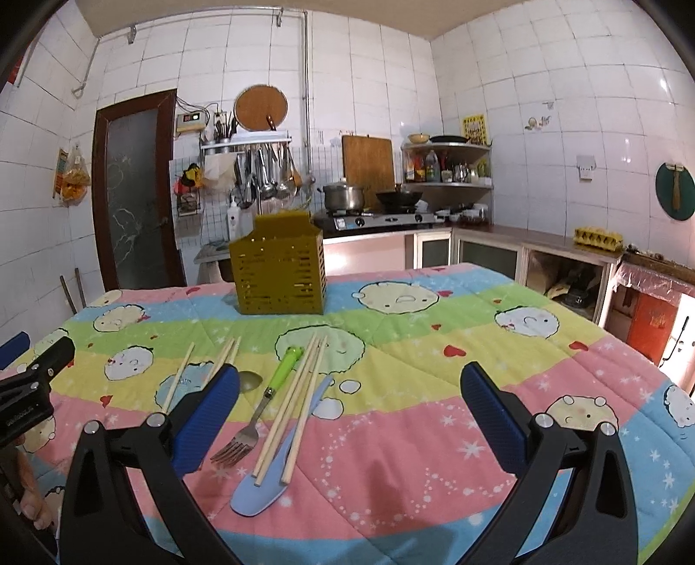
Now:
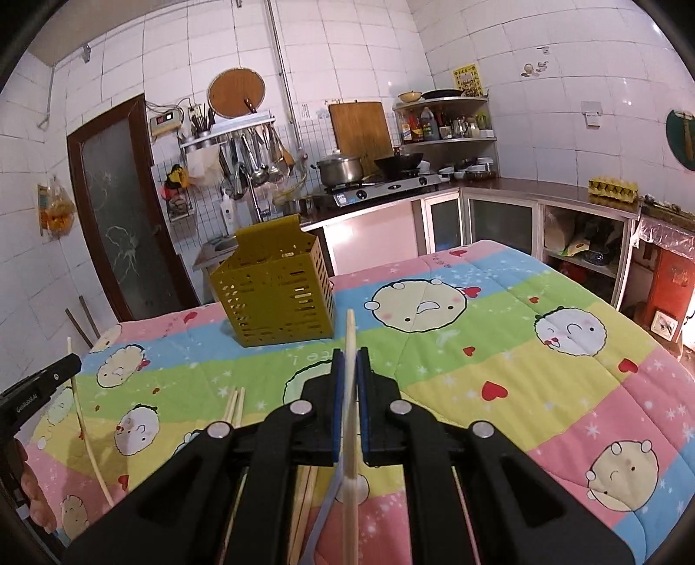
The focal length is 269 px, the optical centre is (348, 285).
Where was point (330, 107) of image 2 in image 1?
[343, 137]
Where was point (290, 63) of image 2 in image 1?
[314, 89]
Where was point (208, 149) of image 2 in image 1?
[225, 155]
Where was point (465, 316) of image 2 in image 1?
[436, 306]
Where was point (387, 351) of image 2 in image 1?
[367, 323]
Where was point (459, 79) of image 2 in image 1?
[467, 127]
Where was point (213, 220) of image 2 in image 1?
[218, 224]
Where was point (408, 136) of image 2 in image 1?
[412, 175]
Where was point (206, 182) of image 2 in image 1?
[218, 186]
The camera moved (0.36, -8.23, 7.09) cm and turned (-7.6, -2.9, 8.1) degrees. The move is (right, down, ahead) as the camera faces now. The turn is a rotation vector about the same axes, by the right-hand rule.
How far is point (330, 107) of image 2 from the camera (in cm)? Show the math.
Match in image 1: (343, 137)
Lens distortion: too large to triangulate
Estimated depth ≈ 153.8 cm
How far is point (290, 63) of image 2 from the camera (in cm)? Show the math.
Match in image 1: (314, 89)
Lens distortion: too large to triangulate
Estimated depth ≈ 131.9 cm
